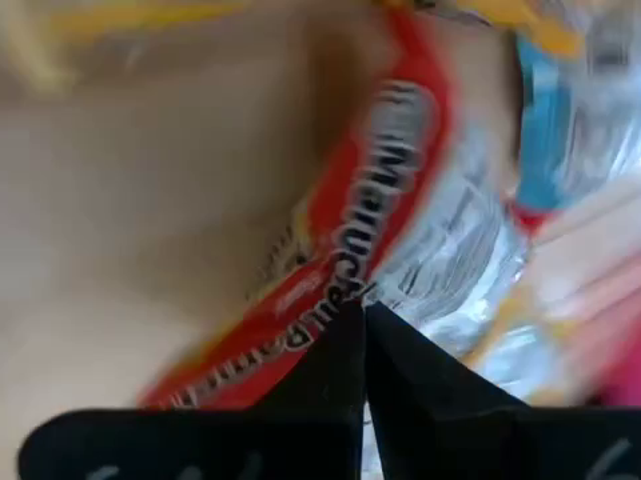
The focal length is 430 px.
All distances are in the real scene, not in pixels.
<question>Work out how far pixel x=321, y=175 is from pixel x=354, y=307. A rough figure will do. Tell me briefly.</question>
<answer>The Euclidean distance from pixel x=321, y=175 to pixel x=354, y=307 measures 50mm.</answer>
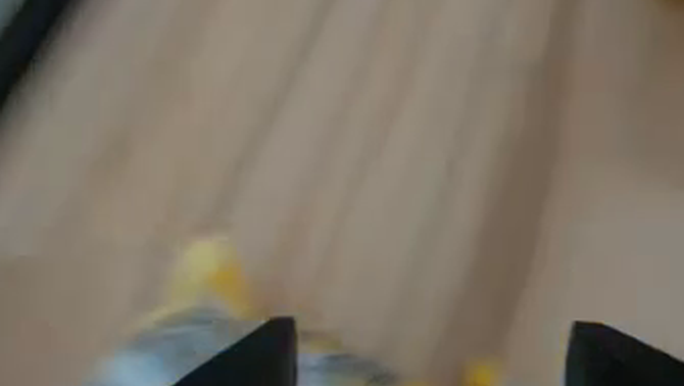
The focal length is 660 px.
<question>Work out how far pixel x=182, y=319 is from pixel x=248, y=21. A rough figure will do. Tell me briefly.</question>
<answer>The Euclidean distance from pixel x=182, y=319 to pixel x=248, y=21 measures 162mm.</answer>
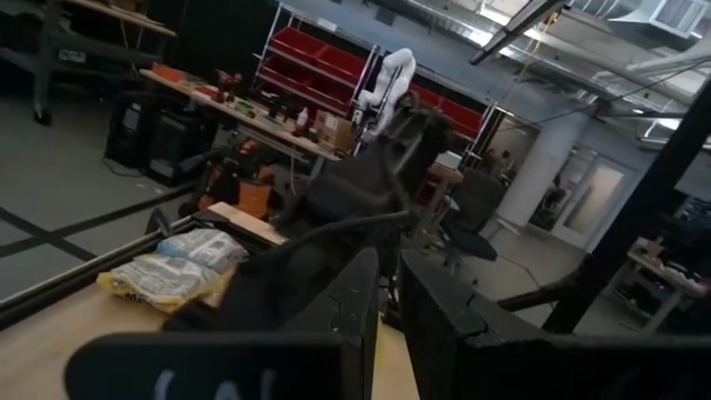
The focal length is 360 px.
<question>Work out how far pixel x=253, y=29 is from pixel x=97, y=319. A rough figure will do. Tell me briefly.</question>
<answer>The Euclidean distance from pixel x=253, y=29 to pixel x=97, y=319 measures 4082mm.</answer>
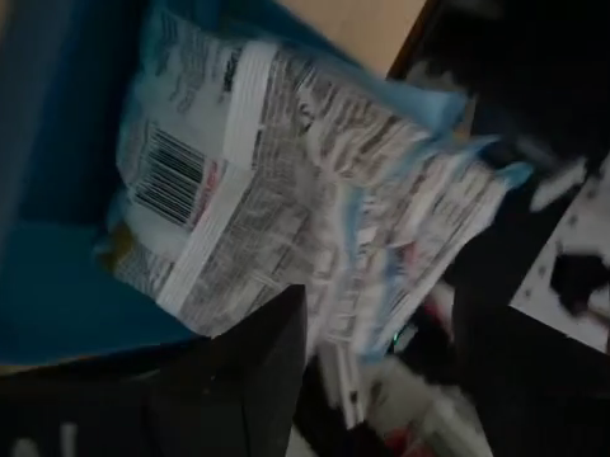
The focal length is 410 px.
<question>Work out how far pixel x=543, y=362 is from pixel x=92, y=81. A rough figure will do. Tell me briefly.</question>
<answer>The Euclidean distance from pixel x=543, y=362 to pixel x=92, y=81 measures 171mm.</answer>
